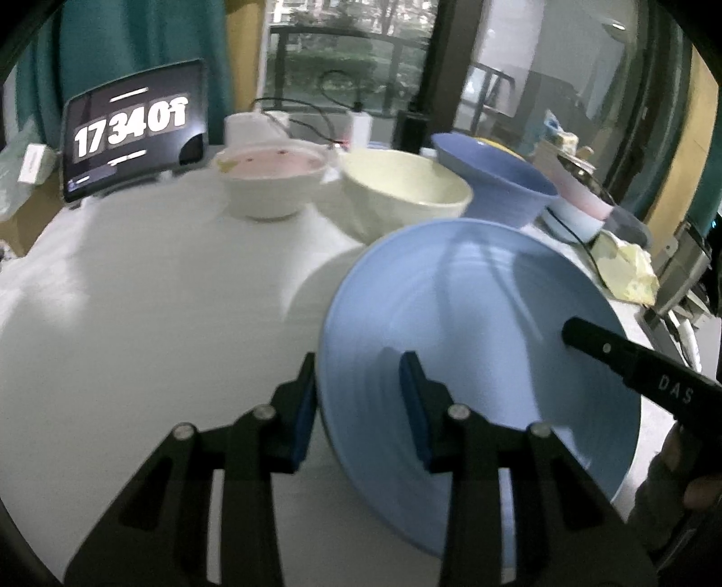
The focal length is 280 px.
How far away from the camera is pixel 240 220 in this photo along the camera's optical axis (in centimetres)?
24.9

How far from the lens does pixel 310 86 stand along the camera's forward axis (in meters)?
0.432

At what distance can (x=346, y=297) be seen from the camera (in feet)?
0.424

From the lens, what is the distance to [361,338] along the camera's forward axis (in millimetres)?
128

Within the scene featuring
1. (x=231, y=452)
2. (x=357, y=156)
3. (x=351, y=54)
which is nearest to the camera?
(x=231, y=452)

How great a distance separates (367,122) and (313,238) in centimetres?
19.9

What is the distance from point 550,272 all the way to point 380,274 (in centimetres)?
12.9

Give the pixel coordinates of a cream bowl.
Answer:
(406, 194)

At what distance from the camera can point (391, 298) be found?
0.149m

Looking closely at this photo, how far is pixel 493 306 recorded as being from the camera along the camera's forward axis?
6.41 inches

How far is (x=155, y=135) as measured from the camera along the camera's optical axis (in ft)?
0.845

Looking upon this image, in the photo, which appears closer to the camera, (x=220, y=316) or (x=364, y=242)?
(x=220, y=316)

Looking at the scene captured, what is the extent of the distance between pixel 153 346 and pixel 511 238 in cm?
26.0

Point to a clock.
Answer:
(136,131)

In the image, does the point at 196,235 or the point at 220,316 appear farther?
the point at 196,235

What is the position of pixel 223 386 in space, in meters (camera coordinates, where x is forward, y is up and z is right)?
(0.141, -0.056, -0.079)

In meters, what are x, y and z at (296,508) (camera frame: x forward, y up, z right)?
(0.102, -0.106, -0.031)

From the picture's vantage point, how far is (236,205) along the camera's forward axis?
0.233 m

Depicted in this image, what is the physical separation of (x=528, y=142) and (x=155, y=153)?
2.182 ft
